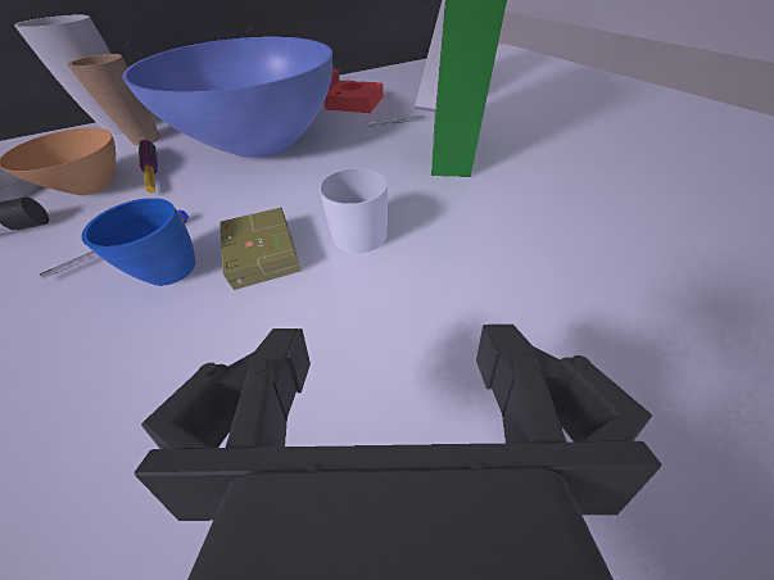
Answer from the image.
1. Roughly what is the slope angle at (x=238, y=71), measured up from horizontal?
approximately 60 degrees
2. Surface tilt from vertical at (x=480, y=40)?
approximately 0 degrees
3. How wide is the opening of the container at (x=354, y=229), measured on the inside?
approximately 5.1 cm
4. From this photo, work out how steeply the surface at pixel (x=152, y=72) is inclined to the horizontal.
approximately 78 degrees
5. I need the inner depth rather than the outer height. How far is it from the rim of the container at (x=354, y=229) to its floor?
approximately 4.1 cm
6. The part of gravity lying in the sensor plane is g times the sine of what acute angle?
approximately 41 degrees
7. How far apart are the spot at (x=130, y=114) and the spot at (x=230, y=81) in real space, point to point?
approximately 13.2 cm
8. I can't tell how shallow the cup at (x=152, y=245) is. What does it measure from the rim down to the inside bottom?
approximately 4.4 cm
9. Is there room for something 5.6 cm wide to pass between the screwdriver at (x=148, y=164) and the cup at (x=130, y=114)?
no
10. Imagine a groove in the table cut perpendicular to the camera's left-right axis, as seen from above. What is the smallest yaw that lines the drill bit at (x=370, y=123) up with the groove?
approximately 77 degrees
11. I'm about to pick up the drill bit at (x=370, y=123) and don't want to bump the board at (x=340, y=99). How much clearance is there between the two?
approximately 4.5 cm
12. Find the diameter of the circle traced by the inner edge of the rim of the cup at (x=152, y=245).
approximately 5.3 cm
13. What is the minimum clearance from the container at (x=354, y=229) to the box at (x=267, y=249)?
approximately 3.3 cm
